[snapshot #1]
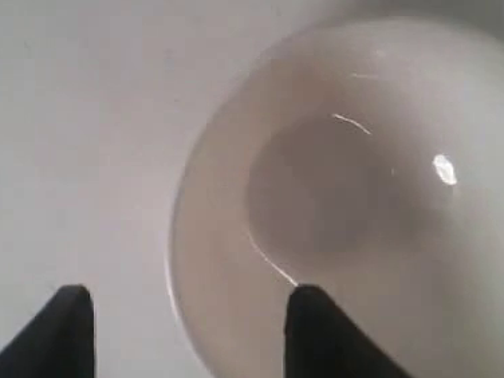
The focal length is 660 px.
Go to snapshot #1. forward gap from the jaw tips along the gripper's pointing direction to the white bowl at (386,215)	3.7 inches
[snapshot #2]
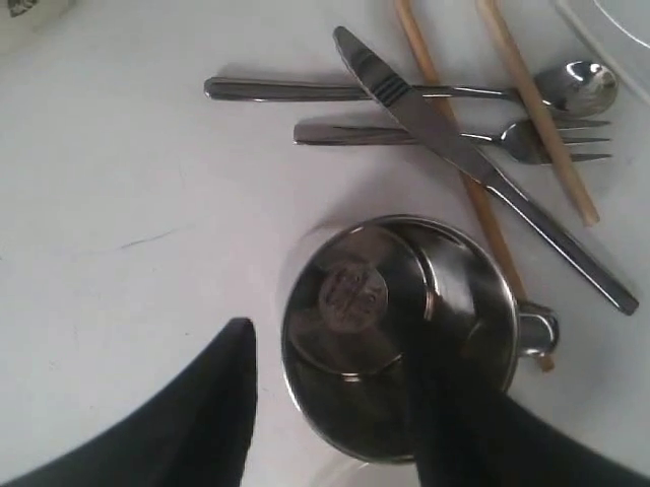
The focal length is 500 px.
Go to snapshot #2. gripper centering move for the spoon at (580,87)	right 5.1 inches and up 1.8 inches
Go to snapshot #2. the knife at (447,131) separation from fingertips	6.3 inches
